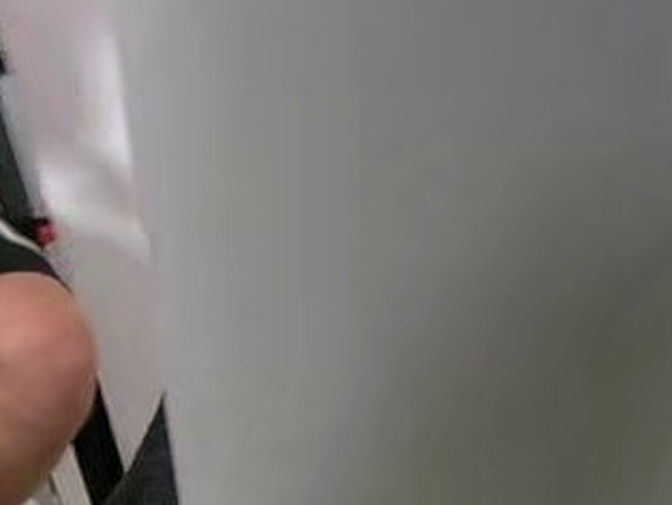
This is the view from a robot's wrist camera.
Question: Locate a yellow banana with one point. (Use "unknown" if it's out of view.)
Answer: unknown

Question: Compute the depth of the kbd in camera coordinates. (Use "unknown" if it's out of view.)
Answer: unknown

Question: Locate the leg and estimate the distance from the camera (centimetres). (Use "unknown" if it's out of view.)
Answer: (x=521, y=296), 5.0 cm

